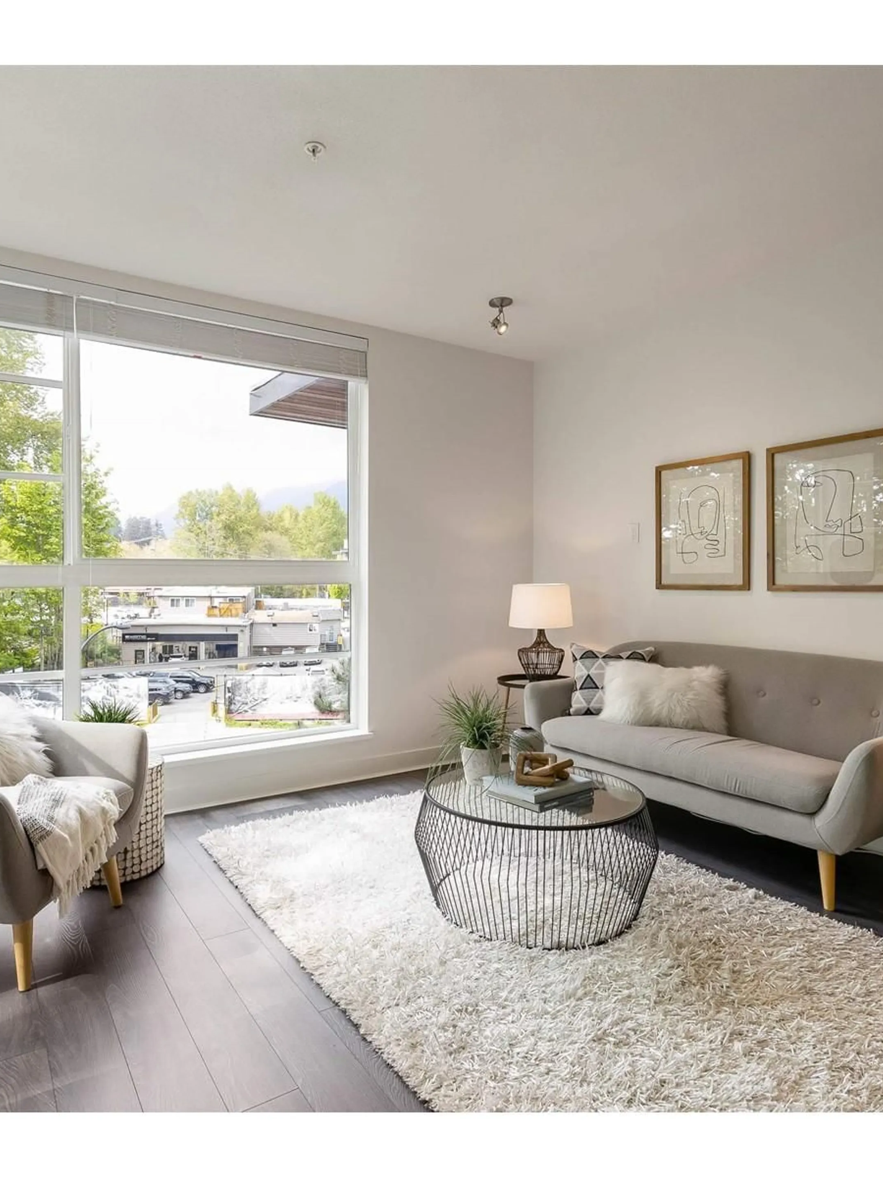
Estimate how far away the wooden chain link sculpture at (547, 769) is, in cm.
256.2
